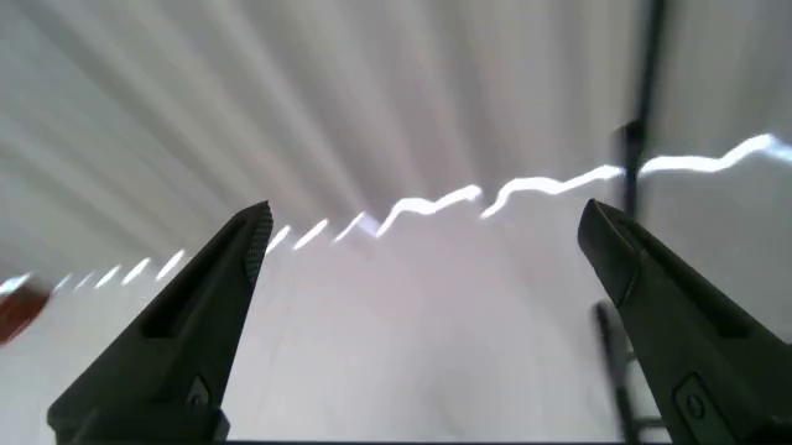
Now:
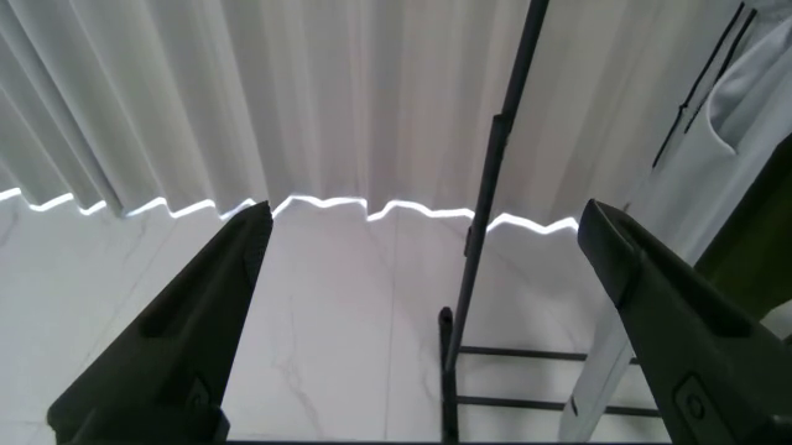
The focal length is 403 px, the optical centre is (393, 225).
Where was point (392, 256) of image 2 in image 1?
[519, 248]
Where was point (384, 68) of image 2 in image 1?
[454, 43]
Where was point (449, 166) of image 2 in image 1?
[565, 126]
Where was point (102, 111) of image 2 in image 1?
[203, 177]
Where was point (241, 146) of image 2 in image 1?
[331, 170]
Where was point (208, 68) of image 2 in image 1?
[274, 109]
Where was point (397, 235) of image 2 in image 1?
[520, 220]
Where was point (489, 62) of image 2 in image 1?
out of view
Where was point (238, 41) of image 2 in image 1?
[291, 73]
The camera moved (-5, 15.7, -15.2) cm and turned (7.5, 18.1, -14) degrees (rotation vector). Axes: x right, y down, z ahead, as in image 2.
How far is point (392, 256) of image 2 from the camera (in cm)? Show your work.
Same point in image 1: (519, 248)
Lens distortion: small
With the camera's turn undone = (519, 248) rotated by (-7.5, -18.1, 14) degrees = (375, 313)
Parallax in y = 313 - 256 = 57 px
Pixels from centre = 313 - 225 = 88 px
Depth = (focal length × move down - pixels from centre × move ahead) / parallax = (403 × 15.7 - 88 × (-15.2)) / 57 = (6327.1 - (-1337.6)) / 57 = 7664.7 / 57 = 134.5 cm
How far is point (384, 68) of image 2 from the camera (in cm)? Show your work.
Same point in image 1: (454, 43)
Lens distortion: small
With the camera's turn undone = (454, 43) rotated by (-7.5, -18.1, 14) degrees = (361, 109)
Parallax in y = 109 - 68 = 41 px
Pixels from centre = 109 - 225 = -116 px
Depth = (focal length × move down - pixels from centre × move ahead) / parallax = (403 × 15.7 - (-116) × (-15.2)) / 41 = (6327.1 - 1763.2) / 41 = 4563.9 / 41 = 111.3 cm
